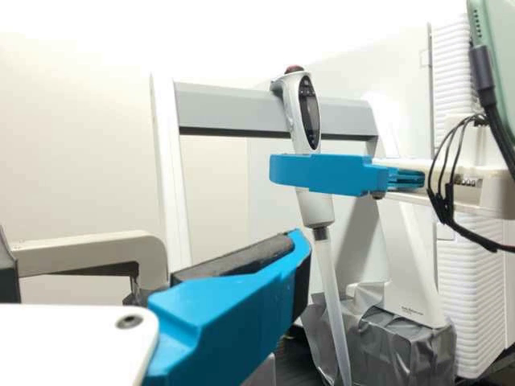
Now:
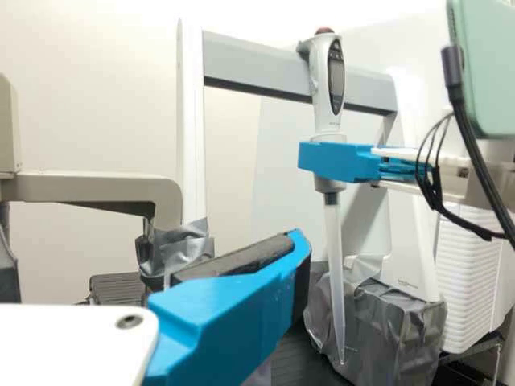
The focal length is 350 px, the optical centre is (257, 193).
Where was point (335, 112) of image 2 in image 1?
[313, 147]
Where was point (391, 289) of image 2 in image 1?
[396, 318]
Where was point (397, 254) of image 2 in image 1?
[397, 280]
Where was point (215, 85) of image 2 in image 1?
[191, 133]
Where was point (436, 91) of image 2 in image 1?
[414, 112]
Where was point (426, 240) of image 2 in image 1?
[424, 262]
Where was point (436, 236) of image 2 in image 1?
[435, 257]
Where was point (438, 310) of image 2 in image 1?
[447, 335]
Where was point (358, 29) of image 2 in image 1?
[331, 59]
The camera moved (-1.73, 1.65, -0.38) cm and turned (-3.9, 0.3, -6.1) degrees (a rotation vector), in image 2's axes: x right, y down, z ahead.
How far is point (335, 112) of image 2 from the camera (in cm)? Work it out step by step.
Match in image 1: (313, 147)
Lens distortion: small
With the camera's turn undone = (313, 147) rotated by (3.9, -0.3, 6.1) degrees = (318, 129)
Parallax in x = 318 - 335 = -17 px
Pixels from centre = 318 - 257 = 61 px
Depth = (focal length * move right - pixels from centre * move ahead) / parallax = (350 * (-1.73) - 61 * (-0.38)) / (-17) = (-605.5 - (-23.18)) / (-17) = -582.32 / (-17) = 34.3 cm
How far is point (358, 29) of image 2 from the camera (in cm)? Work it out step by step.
Match in image 1: (331, 59)
Lens distortion: small
With the camera's turn undone = (331, 59) rotated by (3.9, -0.3, 6.1) degrees = (347, 40)
Parallax in x = 347 - 358 = -11 px
Pixels from centre = 347 - 257 = 90 px
Depth = (focal length * move right - pixels from centre * move ahead) / parallax = (350 * (-1.73) - 90 * (-0.38)) / (-11) = (-605.5 - (-34.2)) / (-11) = -571.3 / (-11) = 51.9 cm
